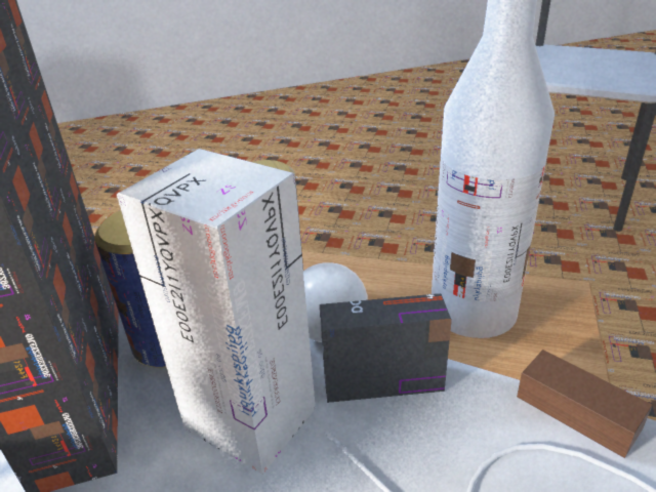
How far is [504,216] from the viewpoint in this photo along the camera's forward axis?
416 millimetres

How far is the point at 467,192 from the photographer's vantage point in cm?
41.3

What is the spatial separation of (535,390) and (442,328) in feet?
0.278

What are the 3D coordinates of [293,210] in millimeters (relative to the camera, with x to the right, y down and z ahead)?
(-20, -20, 327)

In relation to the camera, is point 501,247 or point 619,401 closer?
point 619,401

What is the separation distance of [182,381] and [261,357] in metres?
0.072

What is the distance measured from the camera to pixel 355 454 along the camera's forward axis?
395 mm

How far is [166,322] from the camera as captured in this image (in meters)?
0.350

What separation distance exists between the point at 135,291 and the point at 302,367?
0.450 feet

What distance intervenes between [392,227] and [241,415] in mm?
1619

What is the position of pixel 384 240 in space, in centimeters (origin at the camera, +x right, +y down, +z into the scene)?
(18.7, -1.9, 188.0)

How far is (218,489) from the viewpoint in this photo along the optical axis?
37.7 cm

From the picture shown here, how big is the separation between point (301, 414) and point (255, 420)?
6.2 cm

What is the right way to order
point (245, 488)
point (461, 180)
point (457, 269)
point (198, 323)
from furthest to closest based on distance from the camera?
point (457, 269)
point (461, 180)
point (245, 488)
point (198, 323)

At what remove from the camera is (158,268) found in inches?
12.70

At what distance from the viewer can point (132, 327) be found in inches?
17.56

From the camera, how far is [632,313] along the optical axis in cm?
153.6

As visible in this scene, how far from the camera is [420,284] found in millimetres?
547

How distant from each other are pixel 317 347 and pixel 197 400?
128 mm

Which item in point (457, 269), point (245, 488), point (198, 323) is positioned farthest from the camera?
point (457, 269)

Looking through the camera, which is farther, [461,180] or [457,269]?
[457,269]

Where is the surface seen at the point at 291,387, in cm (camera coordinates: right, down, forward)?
(-2.5, 9.6, 38.6)
